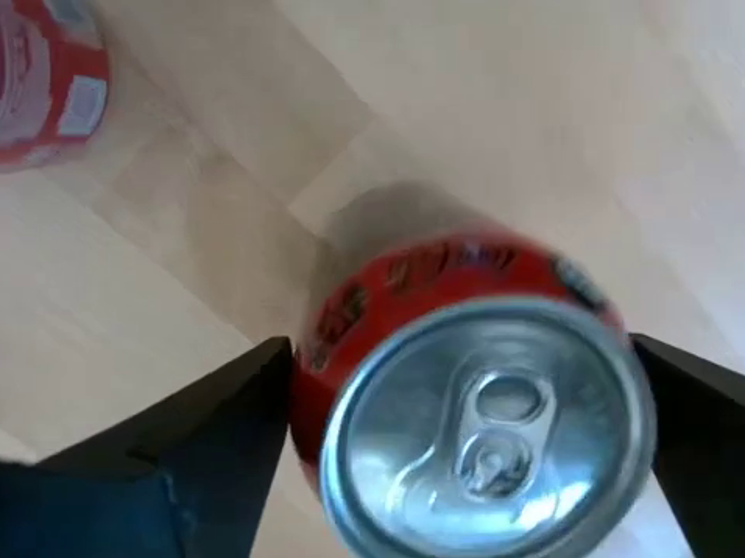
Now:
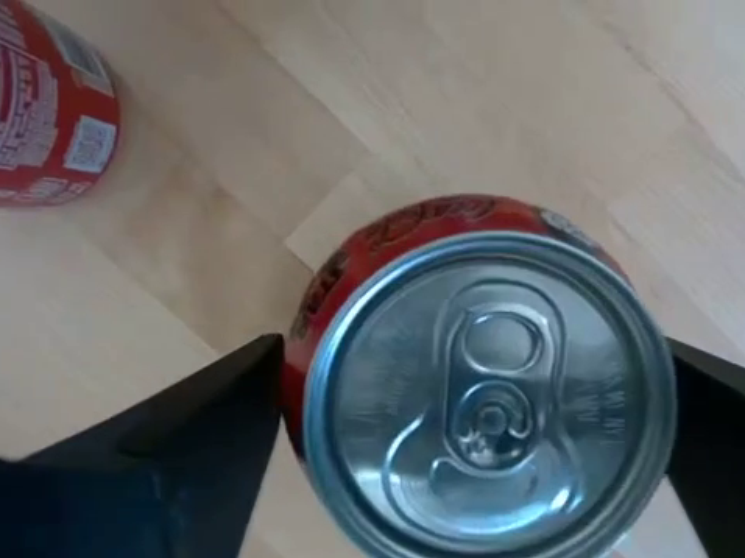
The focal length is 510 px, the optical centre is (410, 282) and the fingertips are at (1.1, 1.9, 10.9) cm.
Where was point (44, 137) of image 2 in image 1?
[38, 107]
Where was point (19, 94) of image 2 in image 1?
[12, 65]
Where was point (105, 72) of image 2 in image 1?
[91, 18]
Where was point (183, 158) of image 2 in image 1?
[178, 115]
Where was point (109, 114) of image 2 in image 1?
[100, 69]
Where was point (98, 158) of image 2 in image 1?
[91, 118]
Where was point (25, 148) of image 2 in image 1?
[20, 121]
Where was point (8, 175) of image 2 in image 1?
[5, 151]
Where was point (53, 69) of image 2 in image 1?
[43, 28]
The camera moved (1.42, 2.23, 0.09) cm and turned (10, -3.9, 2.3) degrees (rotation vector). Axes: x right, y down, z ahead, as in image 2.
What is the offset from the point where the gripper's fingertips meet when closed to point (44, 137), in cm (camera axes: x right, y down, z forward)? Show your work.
Match in image 1: (38, 107)
Lens distortion: small
Without the rotation = (38, 107) rotated by (-10, 3.9, -2.3) degrees = (97, 220)
Parallax in y = 220 − 137 = 83 px
Pixels from centre = 220 − 282 = -62 px
Depth = (focal length × move down − pixels from centre × move ahead) / parallax = (510 × 2.23 − (-62) × 0.09) / 83 = (1137.3 − (-5.58)) / 83 = 1142.88 / 83 = 13.8 cm
Right of the camera = (x − centre x) × depth / focal length = (44 − 410) × 13.8 / 510 = -9.9 cm
Down from the camera = (y − centre y) × depth / focal length = (137 − 282) × 13.8 / 510 = -3.9 cm
From the fingertips = (right, down, depth) − fingertips = (-9.9, -3.9, 13.8) − (1.1, 1.9, 10.9) = (-11.0, -5.8, 2.9) cm
If I closed now, would that point be between the fingertips? no
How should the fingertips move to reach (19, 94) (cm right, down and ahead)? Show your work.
Match in image 1: (12, 65)
Lens distortion: small
Without the rotation = (12, 65) rotated by (-10, 3.9, -2.3) degrees = (78, 185)
Parallax in y = 185 − 94 = 91 px
Pixels from centre = 185 − 282 = -97 px
Depth = (focal length × move down − pixels from centre × move ahead) / parallax = (510 × 2.23 − (-97) × 0.09) / 91 = (1137.3 − (-8.73)) / 91 = 1146.03 / 91 = 12.6 cm
Right of the camera ≈ -9.8 cm
Down from the camera ≈ -4.7 cm
From the fingertips = (right, down, depth) − fingertips = (-9.8, -4.7, 12.6) − (1.1, 1.9, 10.9) = (-10.9, -6.6, 1.7) cm
If I closed now, would that point be between the fingertips? no
